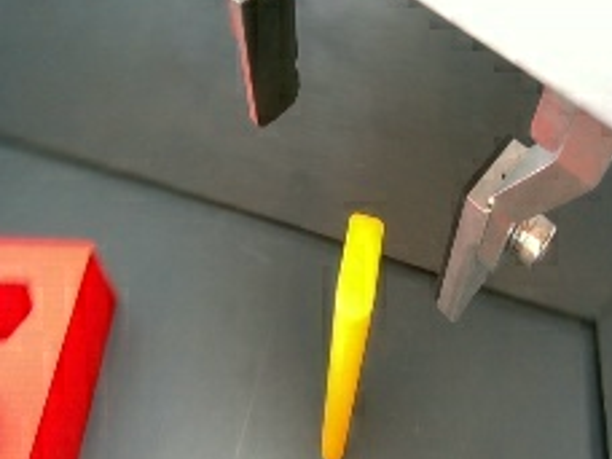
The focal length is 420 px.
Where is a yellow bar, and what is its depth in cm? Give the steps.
Position in the image: (355, 288)
Edge pixels: (333, 337), (362, 341)
Span in pixels = √((362 - 333)² + (341 - 337)²) = 29 px
Real span ≈ 1.2 cm
Distance = focal length · real span / span in pixels = 420 · 1.2 / 29 = 17.4 cm
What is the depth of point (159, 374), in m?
0.305
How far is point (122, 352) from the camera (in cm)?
31.1
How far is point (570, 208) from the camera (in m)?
0.322
